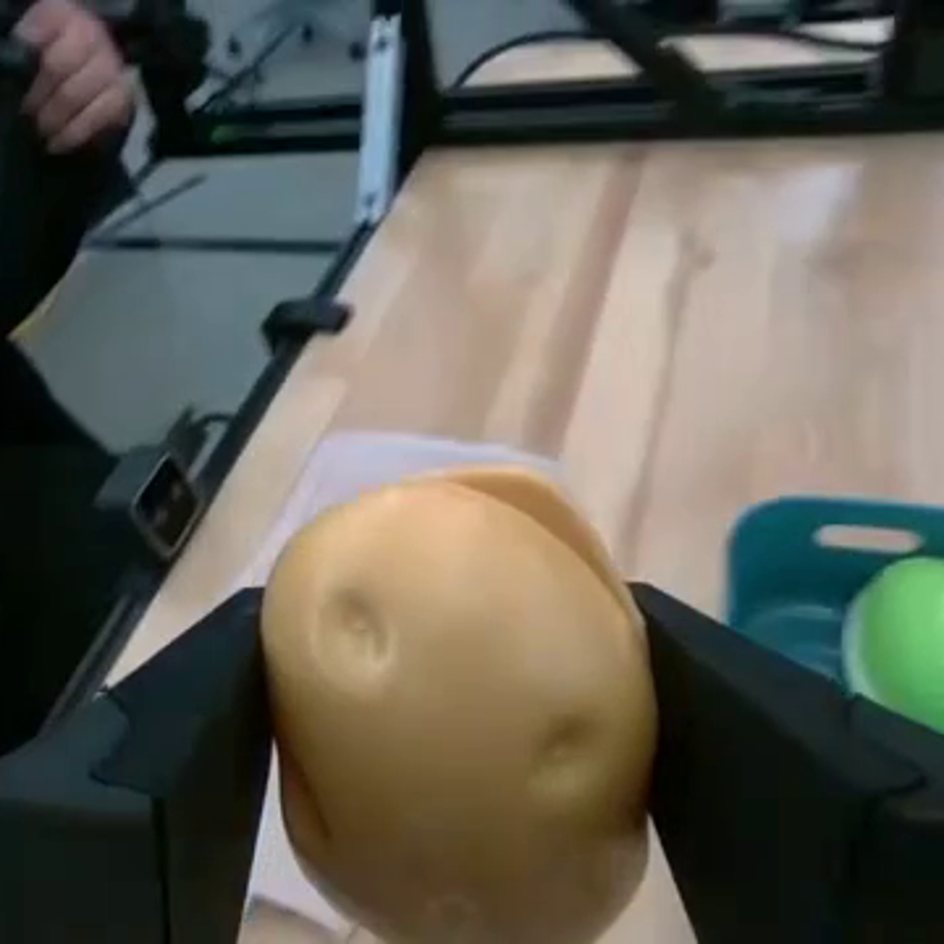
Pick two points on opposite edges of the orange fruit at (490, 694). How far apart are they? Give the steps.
Real size ≈ 3.9 cm
Opposite edges: (269, 686), (654, 700)
Apparent size = √((654 - 269)² + (700 - 686)²) = 385 px
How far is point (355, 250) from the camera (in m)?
0.628
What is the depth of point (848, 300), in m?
0.475
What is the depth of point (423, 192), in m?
0.662
